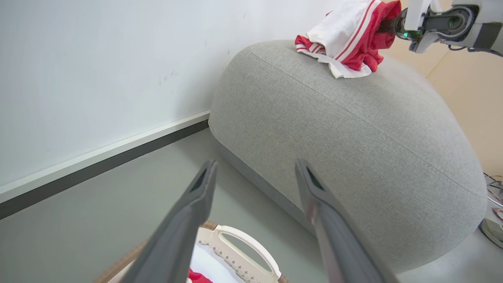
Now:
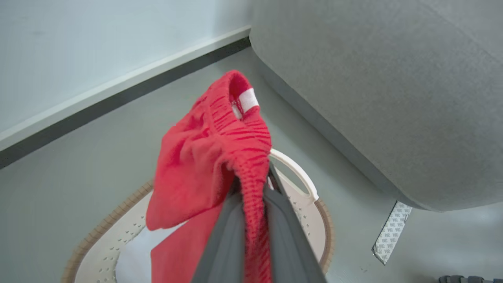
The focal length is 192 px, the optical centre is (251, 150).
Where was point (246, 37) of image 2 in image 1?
[205, 120]
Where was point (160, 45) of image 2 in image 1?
[119, 128]
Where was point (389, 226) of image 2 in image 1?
out of view
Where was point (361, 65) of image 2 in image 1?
[303, 150]
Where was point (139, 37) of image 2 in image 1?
[98, 122]
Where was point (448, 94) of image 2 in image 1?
[373, 171]
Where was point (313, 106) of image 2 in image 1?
[269, 182]
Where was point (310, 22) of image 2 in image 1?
[259, 116]
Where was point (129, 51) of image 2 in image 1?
[85, 134]
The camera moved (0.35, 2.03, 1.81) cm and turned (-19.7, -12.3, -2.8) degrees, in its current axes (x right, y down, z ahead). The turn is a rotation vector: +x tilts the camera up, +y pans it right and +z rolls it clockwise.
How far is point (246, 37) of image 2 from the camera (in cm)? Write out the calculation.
In image 1: (205, 120)
Lens distortion: small
Without the rotation = (205, 120) rotated by (19.7, 12.3, 2.8) degrees = (248, 46)
Parallax in y = 46 - 37 = 9 px, too small to triangulate
Depth ≈ 57.7 cm
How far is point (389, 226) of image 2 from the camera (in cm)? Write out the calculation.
In image 1: out of view, so can't triangulate
Depth ≈ 43.9 cm
